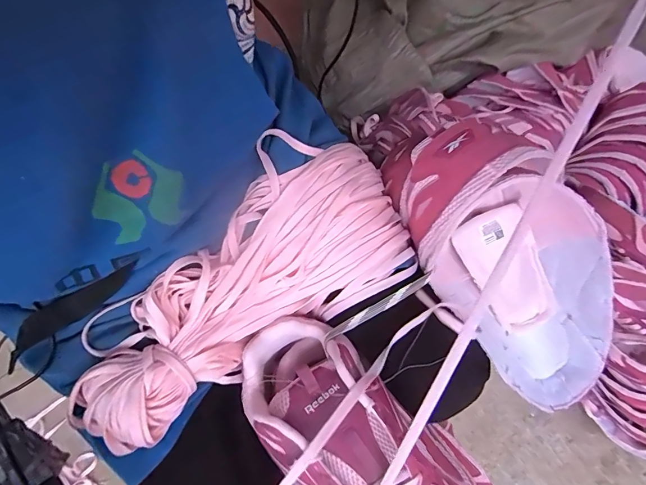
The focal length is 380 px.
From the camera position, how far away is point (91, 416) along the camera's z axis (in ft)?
1.006

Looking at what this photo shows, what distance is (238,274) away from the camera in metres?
0.345

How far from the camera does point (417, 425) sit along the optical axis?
0.277 m

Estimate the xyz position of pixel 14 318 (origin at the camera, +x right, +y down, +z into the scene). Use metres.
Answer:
(-0.289, 0.071, 0.360)

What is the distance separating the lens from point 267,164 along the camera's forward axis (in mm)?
349

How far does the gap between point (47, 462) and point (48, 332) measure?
10.4 centimetres

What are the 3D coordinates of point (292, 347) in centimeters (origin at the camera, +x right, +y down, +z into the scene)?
(-3.0, 10.4, 38.0)

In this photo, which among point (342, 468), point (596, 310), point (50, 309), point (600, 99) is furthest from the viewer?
point (600, 99)

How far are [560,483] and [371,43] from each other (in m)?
0.873

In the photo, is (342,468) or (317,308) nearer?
(342,468)

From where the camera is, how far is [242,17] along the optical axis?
0.865 ft

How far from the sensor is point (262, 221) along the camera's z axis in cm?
34.9

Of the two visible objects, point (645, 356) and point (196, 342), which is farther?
point (645, 356)

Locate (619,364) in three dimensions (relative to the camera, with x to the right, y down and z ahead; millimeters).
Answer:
(444, 182, 576)

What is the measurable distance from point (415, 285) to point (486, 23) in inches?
21.33

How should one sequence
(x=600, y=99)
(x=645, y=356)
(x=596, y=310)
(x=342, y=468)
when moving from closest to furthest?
(x=342, y=468) → (x=596, y=310) → (x=645, y=356) → (x=600, y=99)

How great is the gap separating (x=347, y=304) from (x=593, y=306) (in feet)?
0.776

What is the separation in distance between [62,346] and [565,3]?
0.889 metres

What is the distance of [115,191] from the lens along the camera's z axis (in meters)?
0.251

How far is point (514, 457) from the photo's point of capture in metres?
0.718

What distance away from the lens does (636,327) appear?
0.568 m

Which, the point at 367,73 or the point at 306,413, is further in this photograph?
the point at 367,73

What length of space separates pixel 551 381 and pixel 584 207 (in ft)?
0.639
